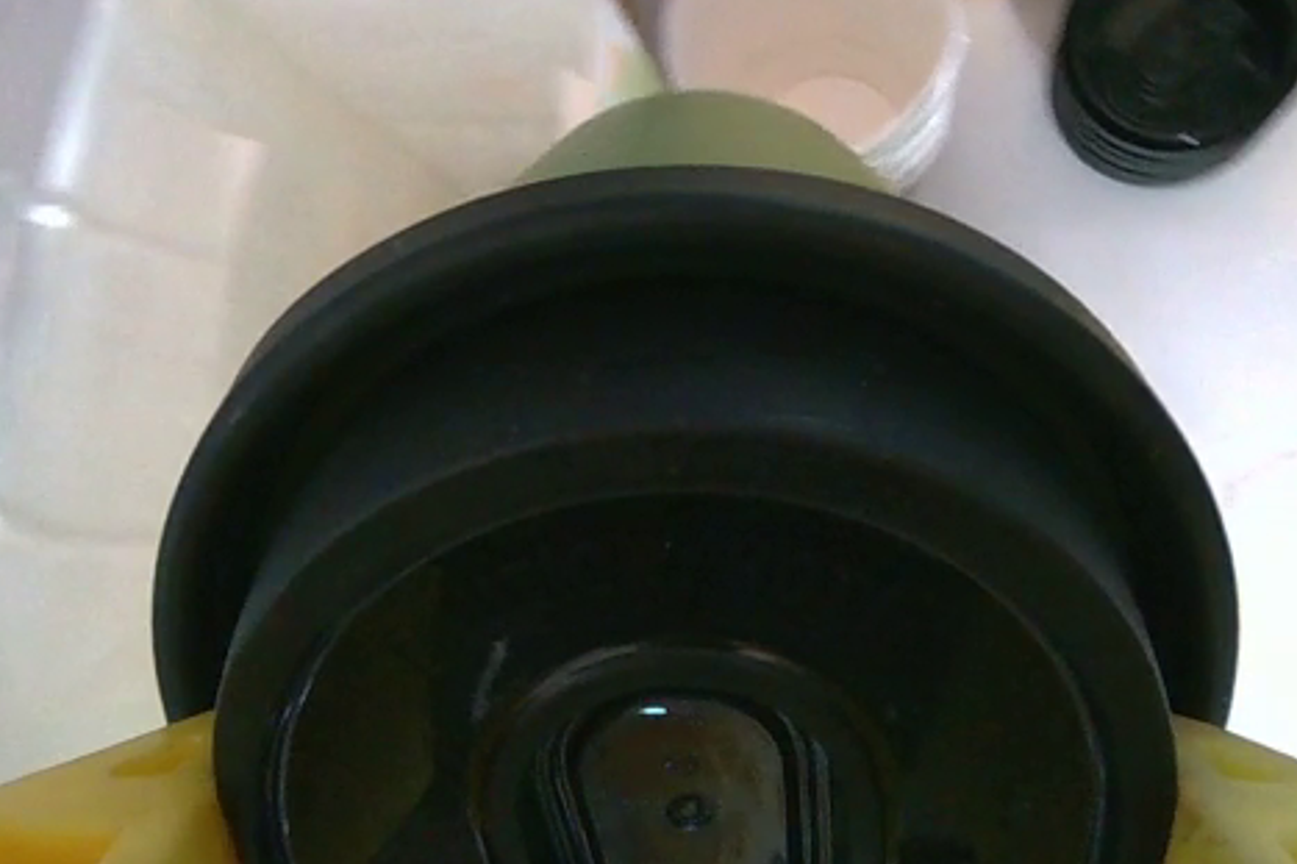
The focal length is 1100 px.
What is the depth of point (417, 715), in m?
0.08
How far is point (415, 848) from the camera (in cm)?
8.3
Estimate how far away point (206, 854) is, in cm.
7.6
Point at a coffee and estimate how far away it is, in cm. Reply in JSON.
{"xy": [690, 557], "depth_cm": 7.4}
